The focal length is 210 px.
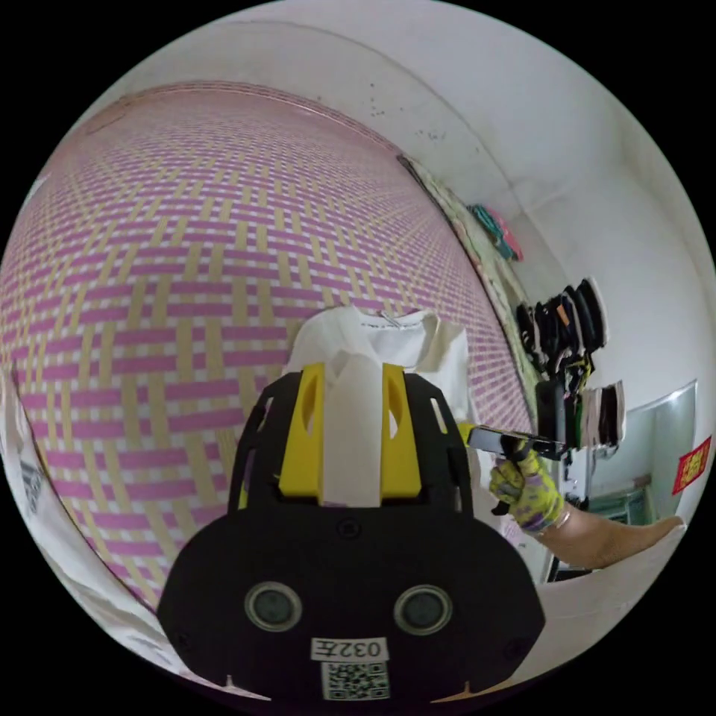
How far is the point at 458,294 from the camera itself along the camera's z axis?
561 mm

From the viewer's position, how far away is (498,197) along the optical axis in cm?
140.5

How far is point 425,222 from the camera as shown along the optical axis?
642 millimetres

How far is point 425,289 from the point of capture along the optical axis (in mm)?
434

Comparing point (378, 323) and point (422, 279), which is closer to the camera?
point (378, 323)

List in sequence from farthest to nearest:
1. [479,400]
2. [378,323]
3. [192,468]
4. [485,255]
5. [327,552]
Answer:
[485,255] > [479,400] > [378,323] > [192,468] > [327,552]

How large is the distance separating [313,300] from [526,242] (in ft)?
8.821

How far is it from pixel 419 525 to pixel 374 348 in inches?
9.14

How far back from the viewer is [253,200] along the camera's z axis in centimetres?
23.5

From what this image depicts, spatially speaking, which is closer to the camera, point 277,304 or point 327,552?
point 327,552

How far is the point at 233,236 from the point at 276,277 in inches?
3.27

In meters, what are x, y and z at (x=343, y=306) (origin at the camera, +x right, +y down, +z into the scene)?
(-0.021, -0.075, 0.269)

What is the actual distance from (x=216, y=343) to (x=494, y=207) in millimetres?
2601

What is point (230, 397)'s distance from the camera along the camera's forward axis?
162 millimetres

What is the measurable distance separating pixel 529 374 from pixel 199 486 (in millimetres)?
1107

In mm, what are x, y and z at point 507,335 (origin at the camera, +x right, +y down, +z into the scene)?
(634, -122, 769)

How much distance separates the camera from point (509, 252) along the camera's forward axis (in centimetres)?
157.1

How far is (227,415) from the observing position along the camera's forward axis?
15.6 centimetres

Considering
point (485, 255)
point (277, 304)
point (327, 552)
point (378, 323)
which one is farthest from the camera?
point (485, 255)

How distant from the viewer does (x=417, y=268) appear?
44.8 centimetres

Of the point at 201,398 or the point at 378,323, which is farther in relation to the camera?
the point at 378,323

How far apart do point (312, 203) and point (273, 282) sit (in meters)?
0.215

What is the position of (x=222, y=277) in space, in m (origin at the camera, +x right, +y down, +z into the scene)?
(-0.147, -0.092, 0.186)
